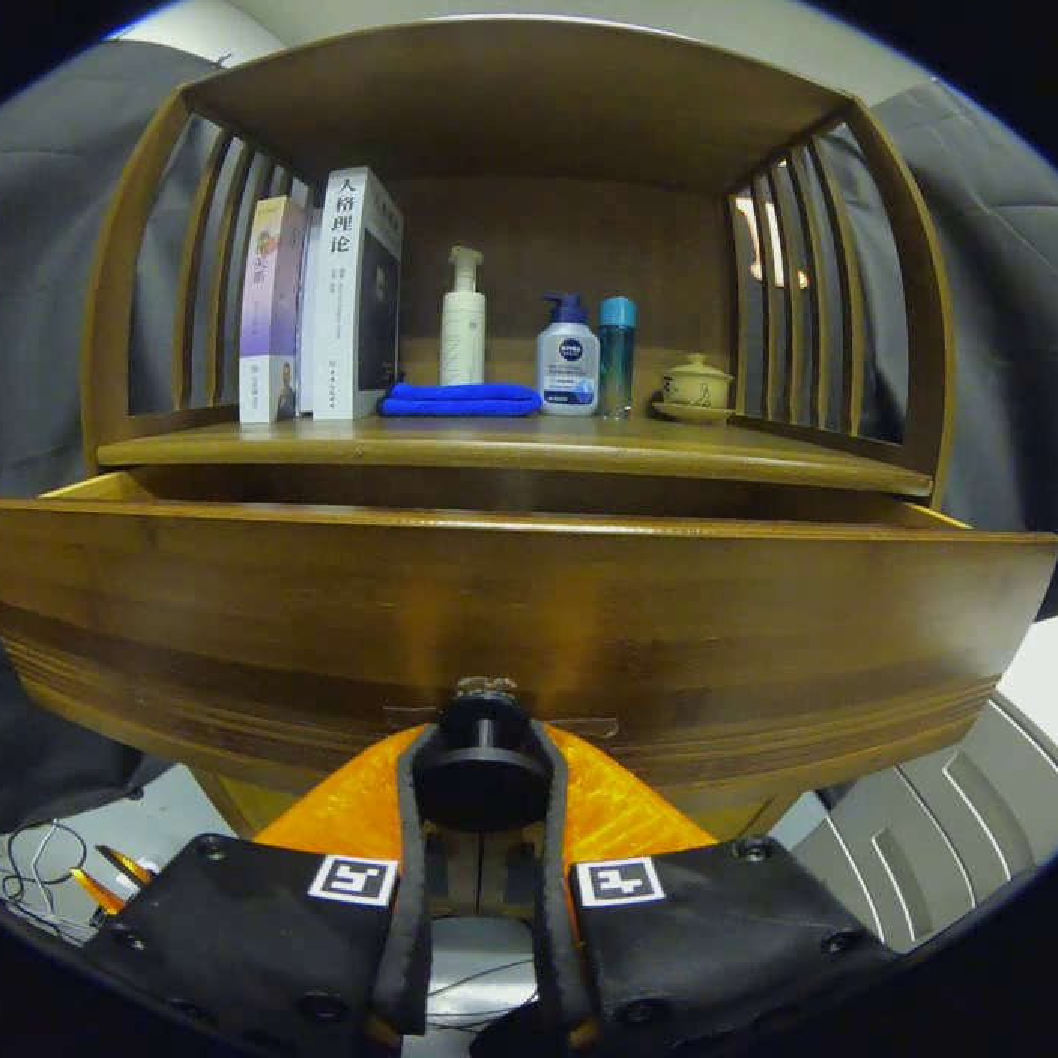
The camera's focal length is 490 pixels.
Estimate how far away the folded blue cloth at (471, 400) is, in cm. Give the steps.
Real size ≈ 13.6 cm
Edges: (380, 400), (541, 400)
Size in pixels = 541 − 380 = 161 px
Depth = focal length × real size / size in pixels = 490 × 13.6 / 161 = 41.4 cm
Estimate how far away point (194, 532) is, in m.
0.13
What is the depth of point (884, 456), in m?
0.25
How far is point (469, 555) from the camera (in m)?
0.13
